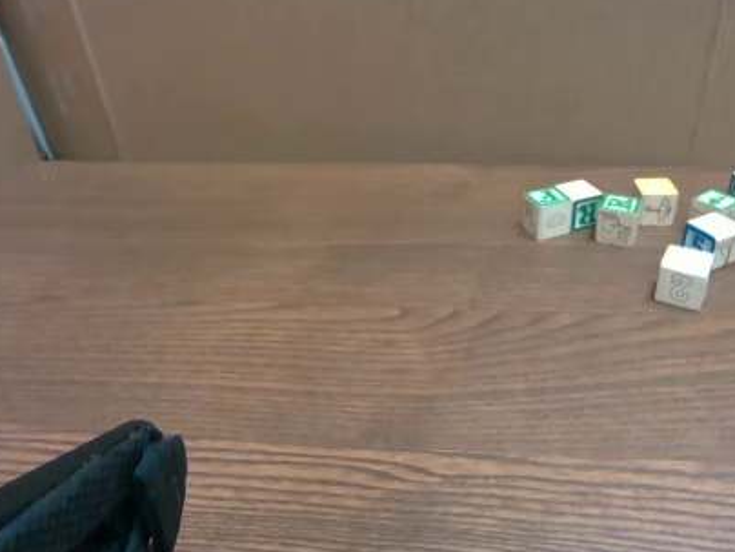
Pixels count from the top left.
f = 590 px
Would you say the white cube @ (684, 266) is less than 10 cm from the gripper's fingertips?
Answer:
no
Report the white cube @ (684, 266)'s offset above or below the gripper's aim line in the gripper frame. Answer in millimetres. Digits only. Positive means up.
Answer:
-108
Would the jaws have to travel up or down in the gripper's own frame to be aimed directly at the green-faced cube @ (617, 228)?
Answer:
down
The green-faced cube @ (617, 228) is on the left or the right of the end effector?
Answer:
right
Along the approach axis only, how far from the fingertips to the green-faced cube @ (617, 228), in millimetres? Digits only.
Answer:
351
